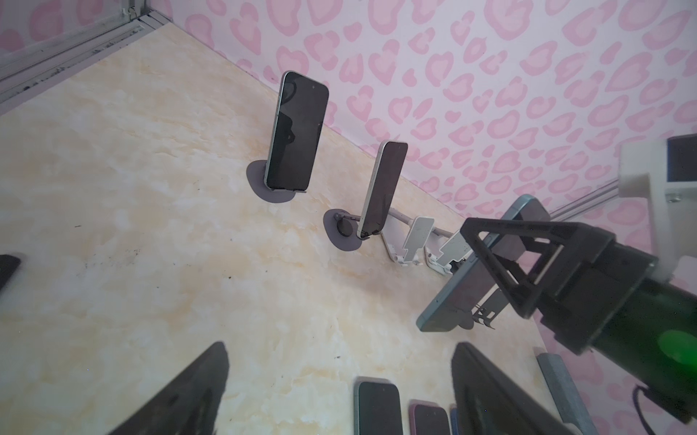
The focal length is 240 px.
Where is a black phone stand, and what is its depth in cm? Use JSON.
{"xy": [339, 222], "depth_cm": 44.9}
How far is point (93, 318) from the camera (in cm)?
21.5
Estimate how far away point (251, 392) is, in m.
0.251
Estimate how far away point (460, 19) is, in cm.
46.9
